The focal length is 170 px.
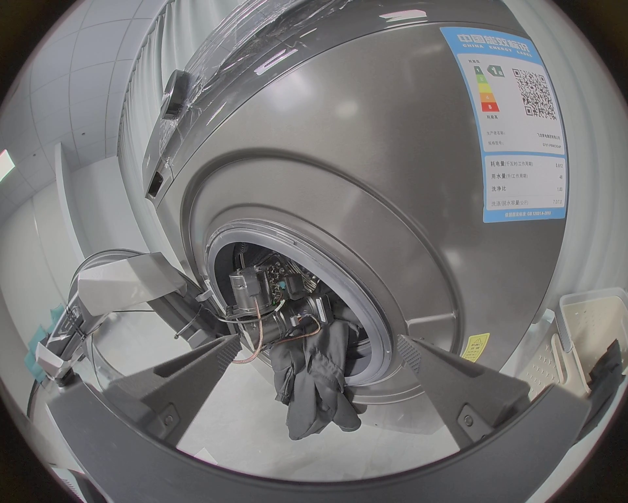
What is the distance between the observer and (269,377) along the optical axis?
1.546 ft

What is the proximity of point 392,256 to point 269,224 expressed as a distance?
0.11 metres

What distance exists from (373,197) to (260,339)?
24.3cm

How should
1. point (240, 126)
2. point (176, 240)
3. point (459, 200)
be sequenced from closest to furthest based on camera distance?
point (459, 200), point (240, 126), point (176, 240)

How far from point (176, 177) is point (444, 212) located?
0.30m

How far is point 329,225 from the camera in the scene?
0.13 m

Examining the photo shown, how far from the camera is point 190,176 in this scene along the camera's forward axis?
0.551ft

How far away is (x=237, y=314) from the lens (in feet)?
0.74

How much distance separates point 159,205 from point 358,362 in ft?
1.60

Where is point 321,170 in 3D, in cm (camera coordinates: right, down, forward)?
(0.5, -5.3, 10.5)

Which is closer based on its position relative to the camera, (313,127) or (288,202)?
(313,127)

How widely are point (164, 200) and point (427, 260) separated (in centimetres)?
39.5

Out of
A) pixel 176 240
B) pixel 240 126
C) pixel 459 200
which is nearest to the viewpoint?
pixel 459 200

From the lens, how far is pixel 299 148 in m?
0.10

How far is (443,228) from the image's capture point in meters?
0.09

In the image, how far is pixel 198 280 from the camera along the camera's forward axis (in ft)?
1.10

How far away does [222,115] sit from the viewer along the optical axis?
10.8 cm

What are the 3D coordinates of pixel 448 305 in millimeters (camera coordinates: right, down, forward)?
(103, 42, 106)

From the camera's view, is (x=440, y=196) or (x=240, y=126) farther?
(x=240, y=126)

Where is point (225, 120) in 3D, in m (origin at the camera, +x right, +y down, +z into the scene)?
(-0.074, -0.110, 0.110)

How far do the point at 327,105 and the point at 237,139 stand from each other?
8.0 centimetres

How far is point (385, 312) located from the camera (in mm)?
144

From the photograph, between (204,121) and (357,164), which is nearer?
(357,164)
